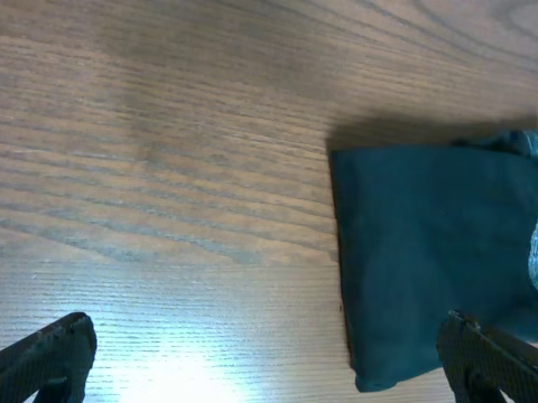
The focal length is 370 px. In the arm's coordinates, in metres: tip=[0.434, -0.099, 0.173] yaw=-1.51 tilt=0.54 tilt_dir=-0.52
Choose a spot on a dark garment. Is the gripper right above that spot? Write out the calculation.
Dark garment: at (448, 233)
Where the gripper would land: (189, 244)
Offset right in the image: about 0.223 m
Offset up in the image: about 0.005 m
Image right, in the arm's axes = (cos(yaw), sin(yaw)) = (cos(-1.51), sin(-1.51)) = (0.061, -0.998)
Image up, in the arm's axes = (-sin(yaw), cos(yaw)) = (0.998, 0.061)
Move = offset right * image right + offset up * image up = 0.223 * (0.061, -0.998) + 0.005 * (0.998, 0.061) = (0.019, -0.222) m
Goal = tip + move = (0.434, -0.099) + (0.019, -0.222) = (0.453, -0.321) m
Distance to move = sqrt(0.019^2 + (-0.222)^2) = 0.223 m
Lined up (within 0.02 m)? 0.223 >= 0.02, so no
